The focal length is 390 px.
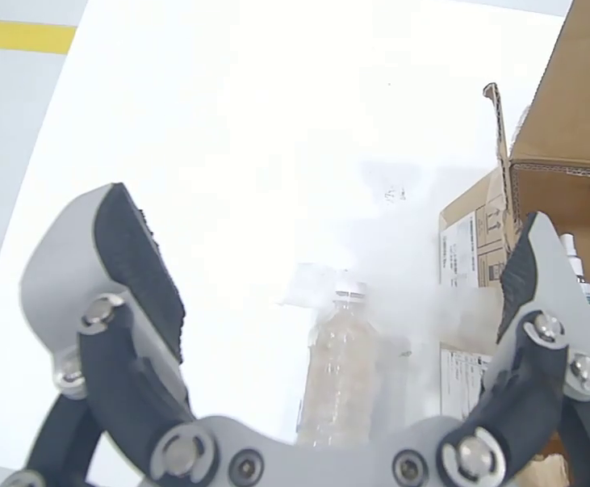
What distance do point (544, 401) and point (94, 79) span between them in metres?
0.530

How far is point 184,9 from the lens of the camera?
0.466 meters

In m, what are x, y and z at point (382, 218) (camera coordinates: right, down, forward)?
(0.095, -0.027, 0.415)

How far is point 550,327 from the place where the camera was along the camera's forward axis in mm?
81

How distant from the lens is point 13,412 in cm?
40.4

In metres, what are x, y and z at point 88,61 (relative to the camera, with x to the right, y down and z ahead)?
(-0.252, -0.219, 0.459)

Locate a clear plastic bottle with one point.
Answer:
(337,366)

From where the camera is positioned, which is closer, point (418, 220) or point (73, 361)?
point (73, 361)

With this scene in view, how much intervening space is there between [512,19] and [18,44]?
1394 mm

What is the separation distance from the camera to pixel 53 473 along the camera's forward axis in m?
0.078

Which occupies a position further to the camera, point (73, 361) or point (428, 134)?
point (428, 134)

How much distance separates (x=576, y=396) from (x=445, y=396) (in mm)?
340

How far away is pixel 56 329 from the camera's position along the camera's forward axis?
88 mm

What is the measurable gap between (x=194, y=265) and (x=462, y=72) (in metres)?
0.387

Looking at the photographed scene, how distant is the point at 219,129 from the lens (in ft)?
1.440

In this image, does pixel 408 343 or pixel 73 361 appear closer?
pixel 73 361

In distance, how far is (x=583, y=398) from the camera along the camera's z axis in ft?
0.246

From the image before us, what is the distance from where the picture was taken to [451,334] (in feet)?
1.267
